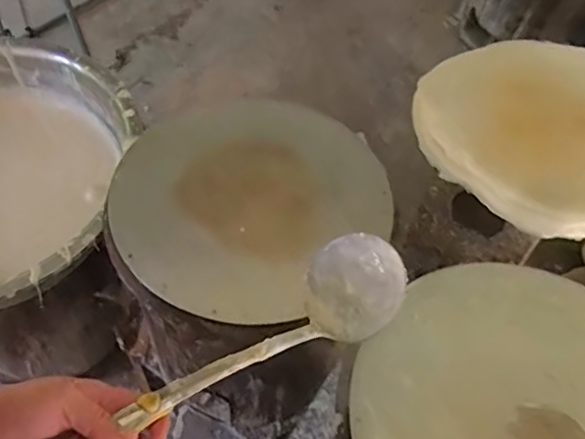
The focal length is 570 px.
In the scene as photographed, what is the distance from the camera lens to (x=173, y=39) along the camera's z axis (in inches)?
89.53

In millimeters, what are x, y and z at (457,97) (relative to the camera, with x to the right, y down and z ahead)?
(248, -184, 867)

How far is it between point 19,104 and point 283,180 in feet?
1.96

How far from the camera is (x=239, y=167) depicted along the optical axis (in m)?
0.82

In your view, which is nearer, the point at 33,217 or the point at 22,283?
the point at 22,283

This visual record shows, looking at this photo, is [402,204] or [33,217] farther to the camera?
[402,204]

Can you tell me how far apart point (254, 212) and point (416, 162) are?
110.1 centimetres

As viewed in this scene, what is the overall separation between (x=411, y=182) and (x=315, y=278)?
1318 millimetres

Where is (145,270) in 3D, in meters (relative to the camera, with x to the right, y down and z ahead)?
(-0.189, 0.065, 0.728)

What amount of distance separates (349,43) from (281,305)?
174.0cm

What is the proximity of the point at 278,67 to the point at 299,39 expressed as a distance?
0.46 metres

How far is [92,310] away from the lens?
116.3 centimetres

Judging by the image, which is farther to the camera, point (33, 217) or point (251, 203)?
point (33, 217)

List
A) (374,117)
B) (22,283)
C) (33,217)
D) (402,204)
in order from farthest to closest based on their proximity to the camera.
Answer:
(374,117)
(402,204)
(33,217)
(22,283)

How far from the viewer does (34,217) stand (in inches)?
38.68

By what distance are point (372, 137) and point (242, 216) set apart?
1.45m

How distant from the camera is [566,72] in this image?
3.010 feet

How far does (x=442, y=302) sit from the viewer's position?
0.70 m

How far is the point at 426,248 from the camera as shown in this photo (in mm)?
1103

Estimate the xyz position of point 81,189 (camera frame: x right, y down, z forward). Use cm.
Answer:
(-38.2, -5.6, 101.3)

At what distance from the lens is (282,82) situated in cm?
191.1

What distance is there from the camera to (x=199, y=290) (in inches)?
28.01

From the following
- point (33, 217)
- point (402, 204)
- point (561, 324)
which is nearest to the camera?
point (561, 324)
